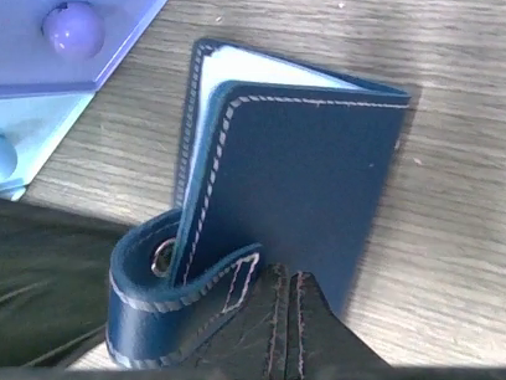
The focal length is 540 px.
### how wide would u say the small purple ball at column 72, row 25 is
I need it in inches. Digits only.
0.7

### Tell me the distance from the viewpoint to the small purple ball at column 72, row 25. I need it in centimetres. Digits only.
16.8

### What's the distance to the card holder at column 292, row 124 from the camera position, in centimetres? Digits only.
12.2

